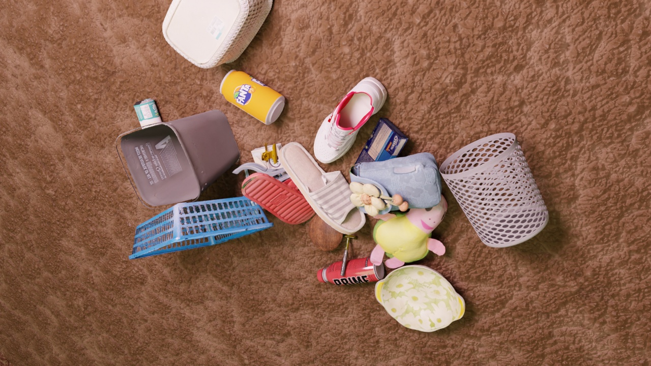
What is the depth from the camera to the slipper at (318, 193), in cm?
111.7
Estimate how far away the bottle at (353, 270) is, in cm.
121.2
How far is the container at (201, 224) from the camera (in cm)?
118.6
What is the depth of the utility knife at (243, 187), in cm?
126.0
